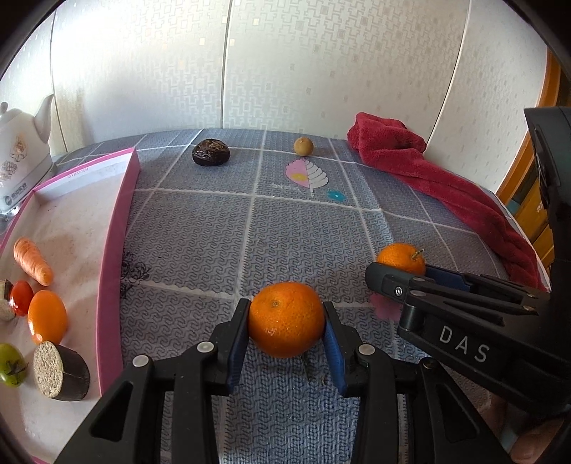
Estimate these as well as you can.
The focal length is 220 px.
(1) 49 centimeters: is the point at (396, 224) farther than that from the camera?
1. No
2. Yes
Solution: 1.
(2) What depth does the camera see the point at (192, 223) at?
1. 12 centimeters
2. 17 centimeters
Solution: 2.
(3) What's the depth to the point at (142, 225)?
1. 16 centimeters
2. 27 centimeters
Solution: 1.
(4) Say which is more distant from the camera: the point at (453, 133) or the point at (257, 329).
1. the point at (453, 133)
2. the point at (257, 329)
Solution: 1.
